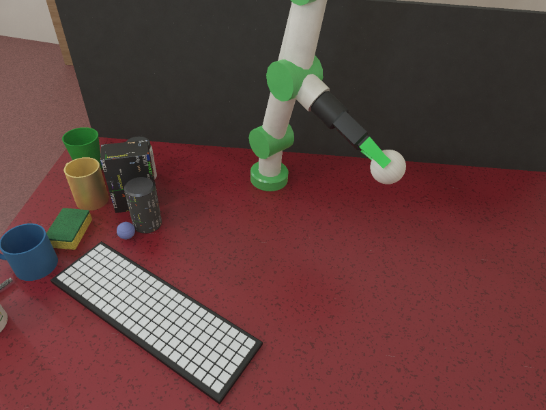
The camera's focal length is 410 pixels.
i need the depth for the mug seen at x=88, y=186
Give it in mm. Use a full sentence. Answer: The scene depth at the mug seen at x=88, y=186 is 957mm.
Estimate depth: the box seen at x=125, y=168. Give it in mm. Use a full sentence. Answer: Along the camera's viewing axis, the box seen at x=125, y=168 is 924mm out.
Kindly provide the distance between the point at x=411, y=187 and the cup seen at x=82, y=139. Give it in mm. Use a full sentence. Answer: The 3D distance between the point at x=411, y=187 and the cup seen at x=82, y=139 comes to 901mm.
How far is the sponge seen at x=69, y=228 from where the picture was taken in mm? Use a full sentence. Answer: Along the camera's viewing axis, the sponge seen at x=69, y=228 is 915mm out.
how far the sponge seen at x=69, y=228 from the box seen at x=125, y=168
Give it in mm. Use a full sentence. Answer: The straight-line distance between the sponge seen at x=69, y=228 and the box seen at x=125, y=168 is 182mm.
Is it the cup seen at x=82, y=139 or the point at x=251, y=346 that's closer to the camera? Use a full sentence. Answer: Between the point at x=251, y=346 and the cup seen at x=82, y=139, the nearer to the camera turns out to be the point at x=251, y=346.
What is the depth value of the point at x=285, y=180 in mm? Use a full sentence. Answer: Seen from the camera, the point at x=285, y=180 lies at a depth of 1093mm.
